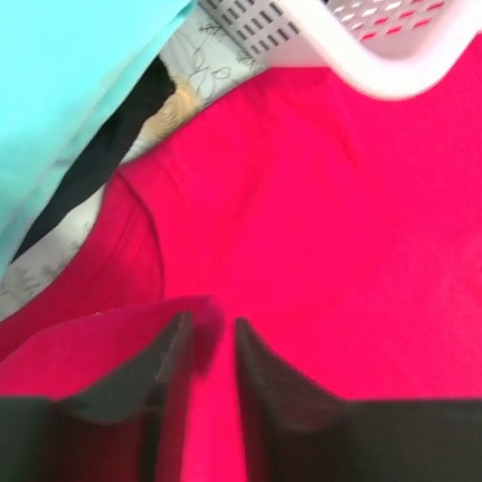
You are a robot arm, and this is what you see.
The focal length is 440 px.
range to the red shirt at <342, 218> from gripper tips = 16.5 cm
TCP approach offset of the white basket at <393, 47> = 10.5 cm
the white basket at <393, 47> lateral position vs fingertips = 7.5 cm to the right
